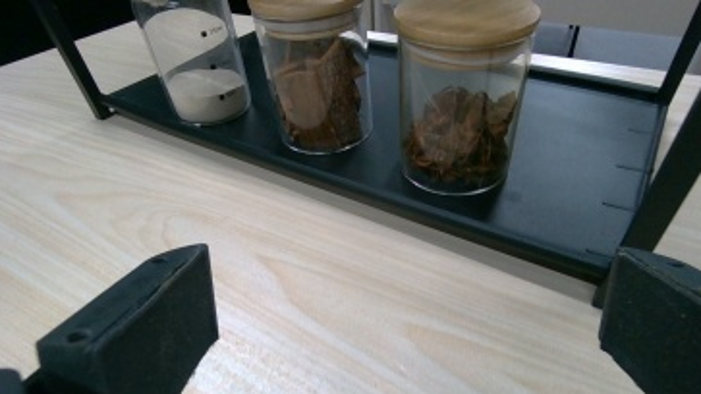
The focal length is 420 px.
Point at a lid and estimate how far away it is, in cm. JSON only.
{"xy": [439, 24], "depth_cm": 18.6}
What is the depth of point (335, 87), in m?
0.245
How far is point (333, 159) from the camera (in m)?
0.267
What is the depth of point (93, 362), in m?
0.050
